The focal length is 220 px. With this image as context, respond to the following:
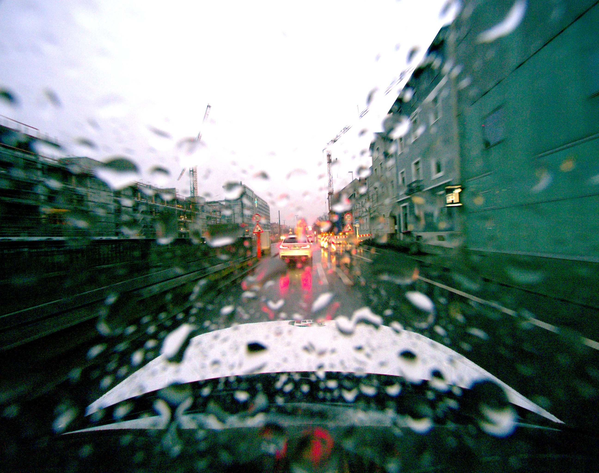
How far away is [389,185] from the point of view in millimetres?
29057

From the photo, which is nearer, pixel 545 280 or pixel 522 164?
pixel 545 280

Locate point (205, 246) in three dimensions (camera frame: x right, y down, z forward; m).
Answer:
(-2.87, 0.32, 6.55)

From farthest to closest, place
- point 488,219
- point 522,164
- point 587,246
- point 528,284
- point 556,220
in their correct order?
point 488,219 → point 522,164 → point 556,220 → point 587,246 → point 528,284

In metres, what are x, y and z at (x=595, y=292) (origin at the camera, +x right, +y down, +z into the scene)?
(6.72, 1.30, 5.16)

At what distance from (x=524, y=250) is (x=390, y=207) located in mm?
17978

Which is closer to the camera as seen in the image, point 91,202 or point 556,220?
point 556,220

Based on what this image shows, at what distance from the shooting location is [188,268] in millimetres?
5609

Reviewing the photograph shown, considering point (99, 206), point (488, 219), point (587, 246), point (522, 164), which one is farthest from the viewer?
point (99, 206)

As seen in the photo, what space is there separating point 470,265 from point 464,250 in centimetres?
744

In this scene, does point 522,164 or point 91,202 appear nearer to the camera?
point 522,164

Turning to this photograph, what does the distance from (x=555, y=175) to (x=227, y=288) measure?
1381 cm

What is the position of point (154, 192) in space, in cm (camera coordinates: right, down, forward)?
(-4388, -1252, 6607)

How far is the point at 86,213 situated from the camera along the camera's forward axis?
4615 centimetres

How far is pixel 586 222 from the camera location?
8.50m

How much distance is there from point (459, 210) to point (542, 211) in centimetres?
531

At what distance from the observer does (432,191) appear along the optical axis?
61.2ft

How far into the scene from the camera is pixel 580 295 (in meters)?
5.07

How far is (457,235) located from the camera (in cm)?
1563

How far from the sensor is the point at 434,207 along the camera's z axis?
726 inches

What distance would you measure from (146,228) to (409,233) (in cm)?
6722

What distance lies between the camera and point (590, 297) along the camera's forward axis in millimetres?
4854

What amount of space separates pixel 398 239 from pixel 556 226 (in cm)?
1673
